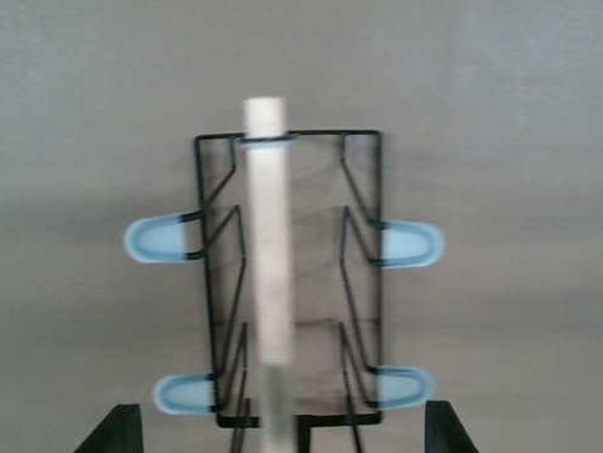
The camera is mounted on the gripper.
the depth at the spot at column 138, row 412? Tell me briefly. It's 5.9 inches away.
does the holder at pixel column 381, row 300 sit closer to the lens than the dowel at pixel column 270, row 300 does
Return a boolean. False
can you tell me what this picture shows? a black wire rack with light blue tips sits against a grey surface, with a long white rod running along it and dark gripper fingers at the bottom corners.
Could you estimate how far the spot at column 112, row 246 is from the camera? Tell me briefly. Its depth is about 14.2 inches.
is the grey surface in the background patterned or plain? it's mostly plain, with some soft darker smudges or shadows across it.
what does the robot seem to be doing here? lining up with a wire rack, maybe to grasp it
